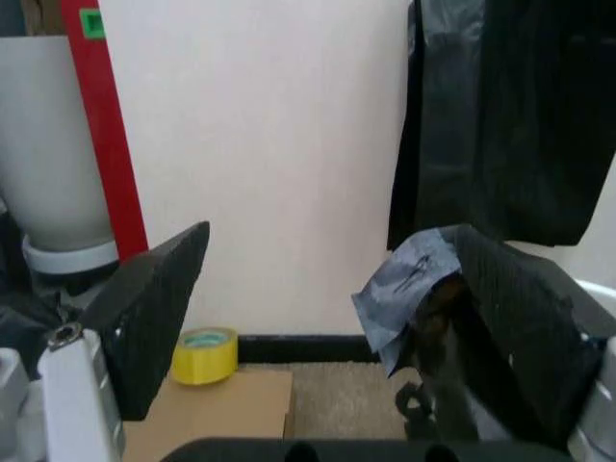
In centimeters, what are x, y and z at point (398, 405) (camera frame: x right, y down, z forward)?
(16.7, 23.3, 56.5)

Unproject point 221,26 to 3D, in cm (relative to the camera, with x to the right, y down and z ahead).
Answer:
(-13.2, -24.1, 47.6)

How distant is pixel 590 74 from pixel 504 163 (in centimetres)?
12.8

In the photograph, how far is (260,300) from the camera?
621 millimetres

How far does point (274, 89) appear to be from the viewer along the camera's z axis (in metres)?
0.499

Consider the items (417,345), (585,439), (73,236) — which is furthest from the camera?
(73,236)

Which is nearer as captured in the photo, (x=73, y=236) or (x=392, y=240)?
(x=392, y=240)

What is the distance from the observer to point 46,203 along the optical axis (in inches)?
30.05

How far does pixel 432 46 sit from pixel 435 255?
216mm

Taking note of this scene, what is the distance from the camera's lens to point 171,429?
1.584 ft

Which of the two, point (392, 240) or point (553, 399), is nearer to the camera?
point (553, 399)

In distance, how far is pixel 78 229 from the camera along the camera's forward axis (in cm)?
81.1

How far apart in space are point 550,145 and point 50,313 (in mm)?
934

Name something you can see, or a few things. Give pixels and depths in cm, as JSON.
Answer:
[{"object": "bag", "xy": [414, 279], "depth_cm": 30.6}]

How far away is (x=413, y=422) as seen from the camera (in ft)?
1.744

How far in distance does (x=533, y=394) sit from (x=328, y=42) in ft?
1.530

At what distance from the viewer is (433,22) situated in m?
0.387

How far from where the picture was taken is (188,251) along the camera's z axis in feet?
0.354
